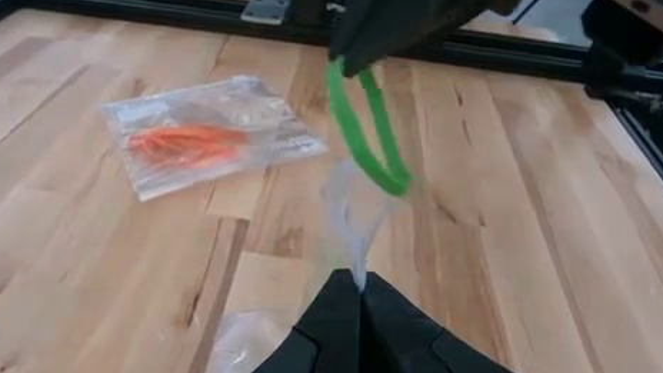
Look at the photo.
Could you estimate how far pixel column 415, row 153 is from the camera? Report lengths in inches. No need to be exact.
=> 17
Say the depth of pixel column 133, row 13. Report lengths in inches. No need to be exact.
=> 23
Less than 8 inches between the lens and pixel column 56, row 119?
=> no
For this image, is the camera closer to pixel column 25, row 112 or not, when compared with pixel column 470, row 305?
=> no
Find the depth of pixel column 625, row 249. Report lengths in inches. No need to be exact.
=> 14
